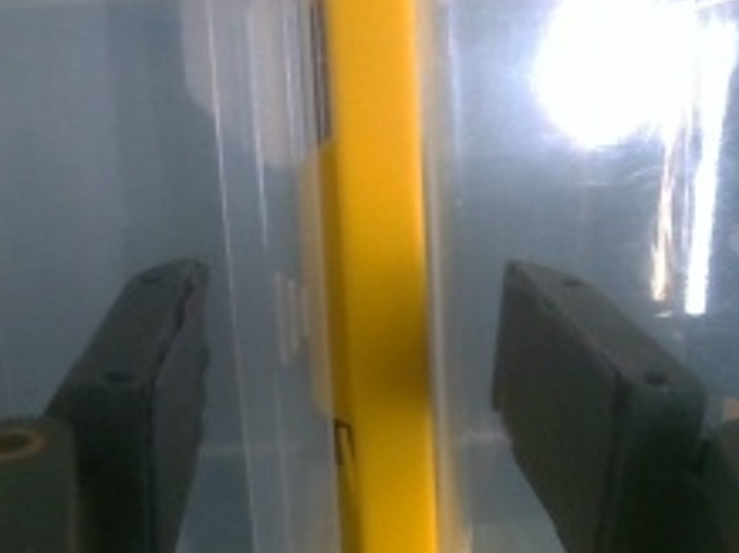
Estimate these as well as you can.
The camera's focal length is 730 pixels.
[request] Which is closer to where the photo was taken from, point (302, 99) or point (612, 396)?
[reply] Point (612, 396)
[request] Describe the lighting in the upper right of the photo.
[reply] A bright white glare washes out part of the upper right.
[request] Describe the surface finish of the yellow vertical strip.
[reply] It looks smooth and plain, without any obvious pattern on its front.
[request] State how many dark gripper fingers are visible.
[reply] Two dark gripper fingers are visible.
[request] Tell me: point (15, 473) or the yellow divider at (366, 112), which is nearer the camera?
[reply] Point (15, 473)
